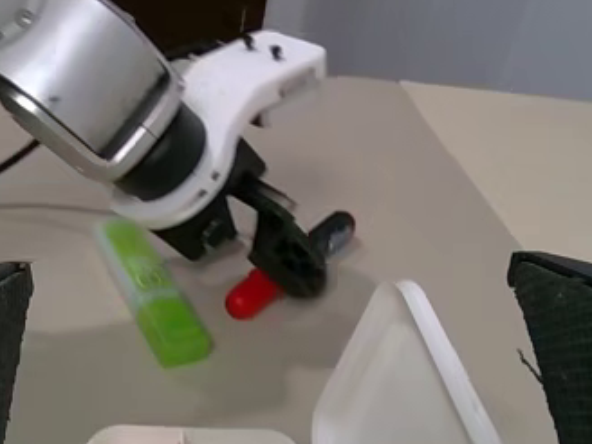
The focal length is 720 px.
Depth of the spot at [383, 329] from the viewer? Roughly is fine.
about 260 mm
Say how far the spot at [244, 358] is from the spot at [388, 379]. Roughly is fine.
about 125 mm
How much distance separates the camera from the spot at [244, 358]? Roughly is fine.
about 362 mm
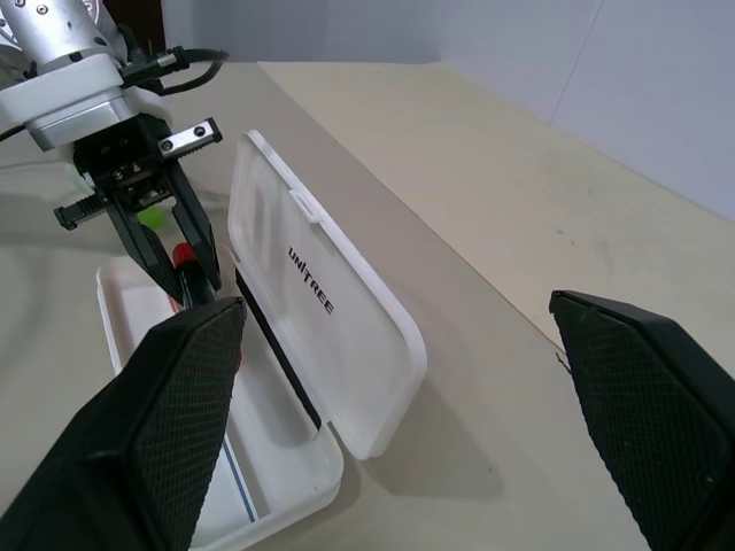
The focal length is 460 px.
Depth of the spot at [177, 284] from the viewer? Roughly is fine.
about 248 mm
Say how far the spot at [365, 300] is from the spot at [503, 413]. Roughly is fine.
about 130 mm
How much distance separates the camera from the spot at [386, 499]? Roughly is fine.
about 210 mm
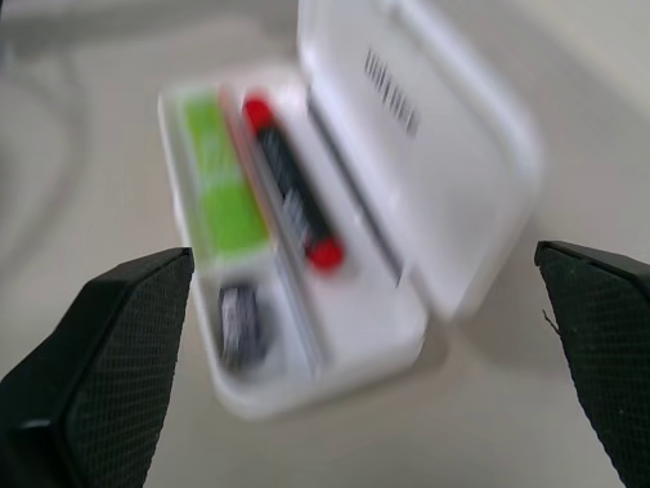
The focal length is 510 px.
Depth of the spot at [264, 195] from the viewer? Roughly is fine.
about 227 mm
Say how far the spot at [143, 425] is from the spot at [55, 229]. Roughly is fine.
about 183 mm
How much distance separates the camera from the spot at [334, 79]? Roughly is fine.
about 246 mm
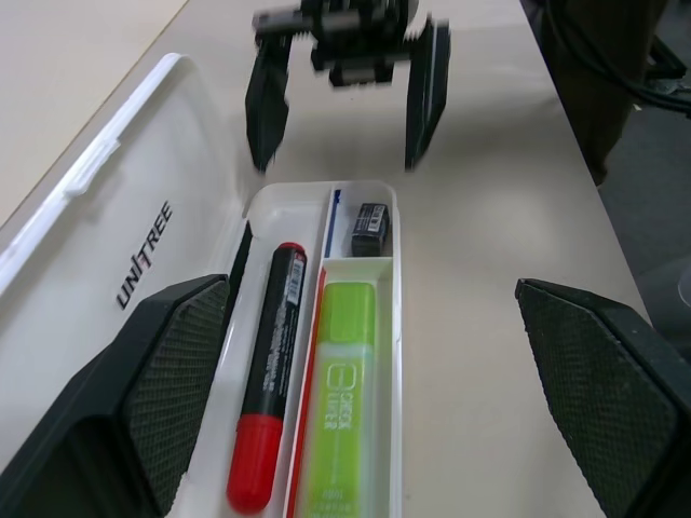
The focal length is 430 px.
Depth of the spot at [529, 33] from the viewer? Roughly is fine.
about 389 mm
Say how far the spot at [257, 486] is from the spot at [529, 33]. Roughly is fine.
about 426 mm
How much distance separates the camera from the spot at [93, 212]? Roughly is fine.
about 139 mm
